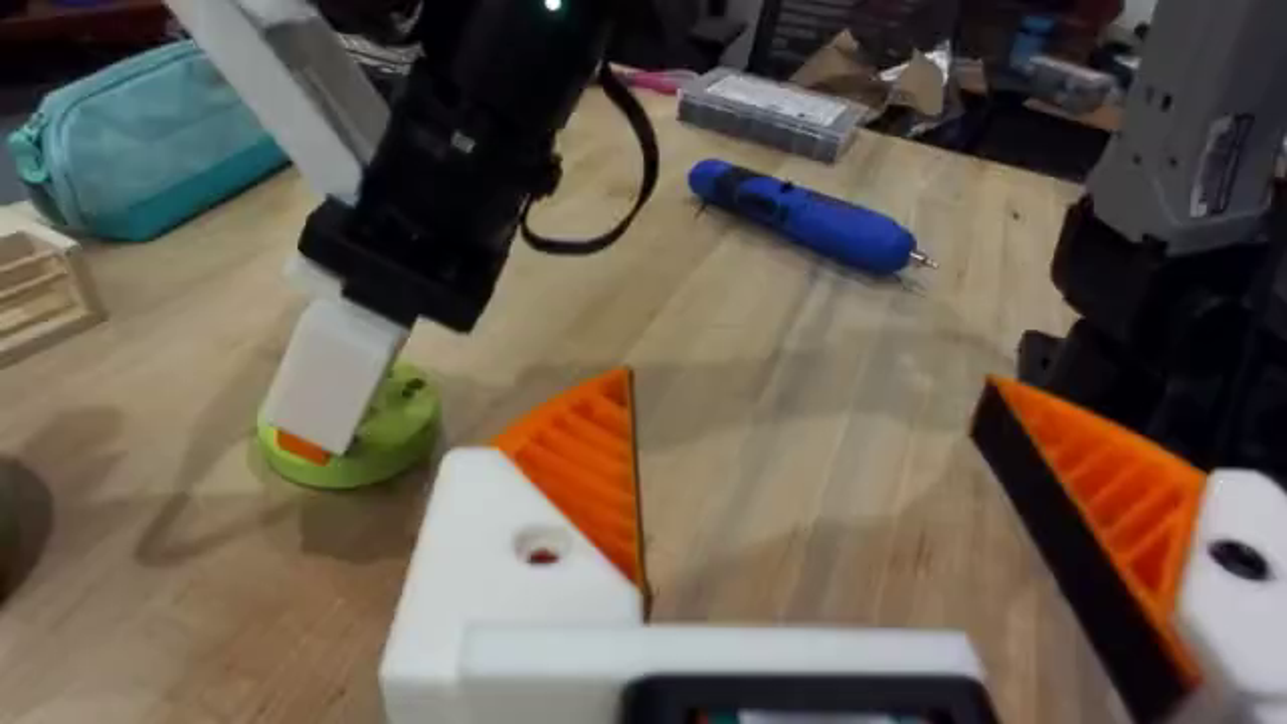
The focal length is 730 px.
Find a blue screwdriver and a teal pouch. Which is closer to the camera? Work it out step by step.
Blue screwdriver: at (833, 228), depth ~ 59.1 cm
Teal pouch: at (141, 143), depth ~ 50.4 cm
Depths: 50.4 < 59.1
Closer: teal pouch
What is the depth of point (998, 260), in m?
0.65
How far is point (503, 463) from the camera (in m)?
0.17
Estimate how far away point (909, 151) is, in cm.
84.9
